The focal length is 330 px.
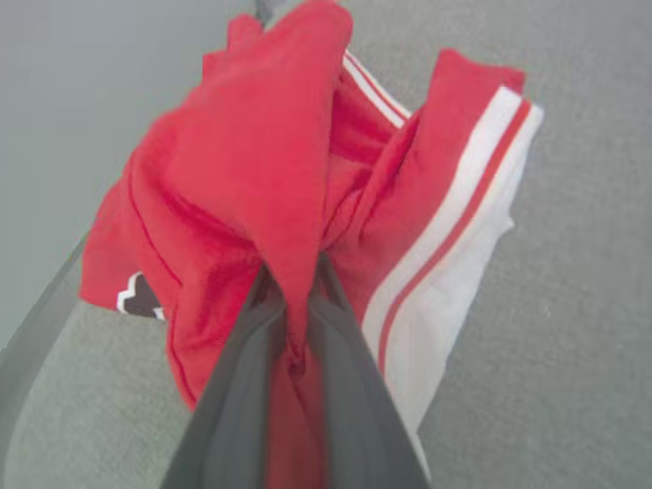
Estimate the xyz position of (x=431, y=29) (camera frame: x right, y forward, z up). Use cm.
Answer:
(6.5, 20.1, 13.3)

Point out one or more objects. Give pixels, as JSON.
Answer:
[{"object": "garment", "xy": [256, 176]}]

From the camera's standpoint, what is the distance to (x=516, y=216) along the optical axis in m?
0.162

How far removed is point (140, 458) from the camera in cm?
15.2

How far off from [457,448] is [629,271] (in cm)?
11.0

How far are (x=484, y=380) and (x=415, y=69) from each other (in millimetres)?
168

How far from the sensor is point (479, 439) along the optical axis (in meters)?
0.139

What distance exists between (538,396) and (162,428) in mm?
168

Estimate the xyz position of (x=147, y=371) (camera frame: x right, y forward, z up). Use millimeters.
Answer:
(-89, 162, -64)

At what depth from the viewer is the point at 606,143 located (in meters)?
0.170

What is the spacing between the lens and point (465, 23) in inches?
7.89

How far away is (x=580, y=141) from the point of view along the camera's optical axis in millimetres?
171

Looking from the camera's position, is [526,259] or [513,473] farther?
[526,259]

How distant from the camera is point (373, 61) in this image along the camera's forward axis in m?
0.198

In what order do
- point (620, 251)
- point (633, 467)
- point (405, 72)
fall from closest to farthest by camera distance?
1. point (633, 467)
2. point (620, 251)
3. point (405, 72)

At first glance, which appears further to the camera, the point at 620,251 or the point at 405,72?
the point at 405,72

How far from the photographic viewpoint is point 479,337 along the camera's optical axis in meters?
0.149

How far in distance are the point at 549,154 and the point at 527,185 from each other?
0.072ft
